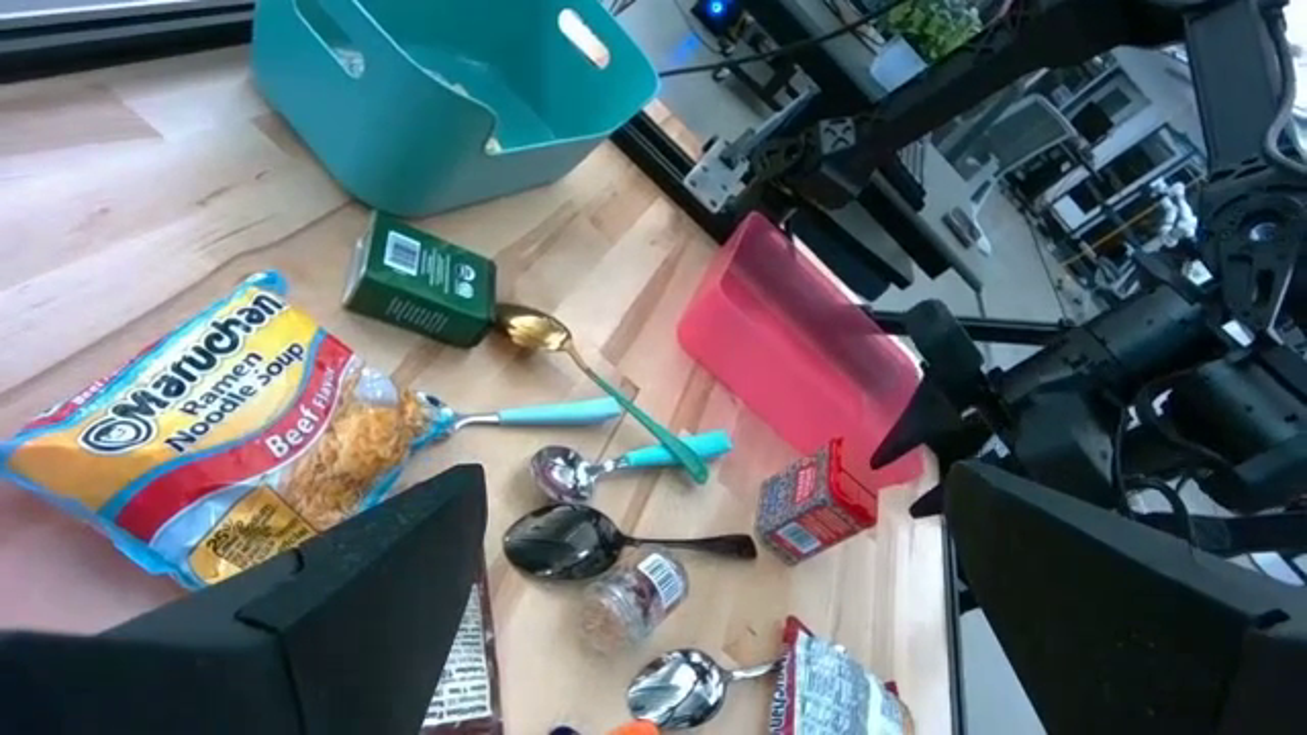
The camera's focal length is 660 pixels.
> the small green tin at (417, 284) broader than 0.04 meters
Yep.
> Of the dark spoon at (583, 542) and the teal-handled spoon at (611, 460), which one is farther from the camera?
The farther one is the teal-handled spoon.
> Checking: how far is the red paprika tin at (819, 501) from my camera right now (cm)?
Estimated at 47.2 centimeters.
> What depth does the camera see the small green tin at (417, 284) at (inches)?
15.0 inches or so.
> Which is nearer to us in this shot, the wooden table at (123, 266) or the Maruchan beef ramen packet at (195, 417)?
The Maruchan beef ramen packet is closer to the camera.
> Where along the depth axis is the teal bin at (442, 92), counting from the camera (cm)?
Roughly 35.1 centimeters from the viewpoint.
